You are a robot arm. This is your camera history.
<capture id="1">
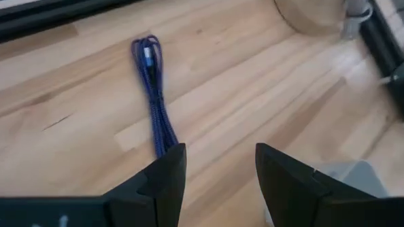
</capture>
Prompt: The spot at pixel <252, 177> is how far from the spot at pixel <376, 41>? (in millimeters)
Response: 411 millimeters.

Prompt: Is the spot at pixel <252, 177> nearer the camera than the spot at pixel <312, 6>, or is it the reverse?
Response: The spot at pixel <252, 177>.

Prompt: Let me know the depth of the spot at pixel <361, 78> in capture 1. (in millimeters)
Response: 437 millimeters.

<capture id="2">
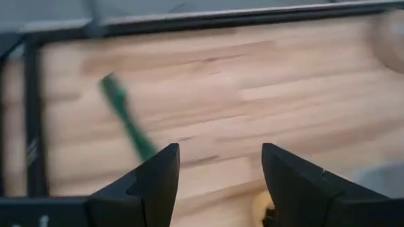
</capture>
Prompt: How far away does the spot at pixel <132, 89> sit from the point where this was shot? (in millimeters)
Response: 375 millimeters.

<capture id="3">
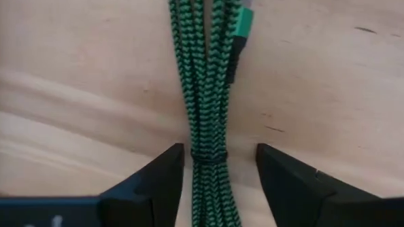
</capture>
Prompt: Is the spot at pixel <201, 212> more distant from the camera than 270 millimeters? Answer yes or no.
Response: No.

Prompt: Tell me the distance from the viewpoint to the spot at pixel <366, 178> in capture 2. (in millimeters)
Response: 402 millimeters.

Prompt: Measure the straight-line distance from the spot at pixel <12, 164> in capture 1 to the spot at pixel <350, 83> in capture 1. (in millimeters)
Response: 522 millimeters.

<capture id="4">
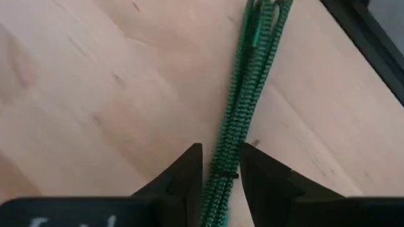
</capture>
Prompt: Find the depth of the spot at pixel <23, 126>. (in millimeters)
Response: 122 millimeters.

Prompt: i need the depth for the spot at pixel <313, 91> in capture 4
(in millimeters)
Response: 141 millimeters.

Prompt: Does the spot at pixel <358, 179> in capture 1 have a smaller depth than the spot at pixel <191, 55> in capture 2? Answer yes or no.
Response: Yes.

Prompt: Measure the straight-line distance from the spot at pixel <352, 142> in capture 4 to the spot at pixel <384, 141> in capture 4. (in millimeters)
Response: 23 millimeters.

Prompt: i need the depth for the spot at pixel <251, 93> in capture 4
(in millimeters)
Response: 125 millimeters.

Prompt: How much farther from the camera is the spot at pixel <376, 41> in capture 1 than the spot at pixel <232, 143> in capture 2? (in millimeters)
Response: 76 millimeters.

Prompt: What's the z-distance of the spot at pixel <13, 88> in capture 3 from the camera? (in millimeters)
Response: 105 millimeters.

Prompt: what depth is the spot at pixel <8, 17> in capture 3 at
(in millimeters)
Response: 98 millimeters.

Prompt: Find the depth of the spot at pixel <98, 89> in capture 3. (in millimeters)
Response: 104 millimeters.

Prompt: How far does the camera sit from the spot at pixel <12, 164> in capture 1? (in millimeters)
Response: 201 millimeters.

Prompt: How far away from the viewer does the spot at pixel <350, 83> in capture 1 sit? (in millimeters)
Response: 421 millimeters.

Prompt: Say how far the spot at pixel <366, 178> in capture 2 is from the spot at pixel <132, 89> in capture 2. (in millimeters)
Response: 452 millimeters.

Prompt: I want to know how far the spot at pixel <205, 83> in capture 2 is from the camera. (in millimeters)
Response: 402 millimeters.

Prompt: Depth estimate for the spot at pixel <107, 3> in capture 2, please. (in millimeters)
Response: 408 millimeters.

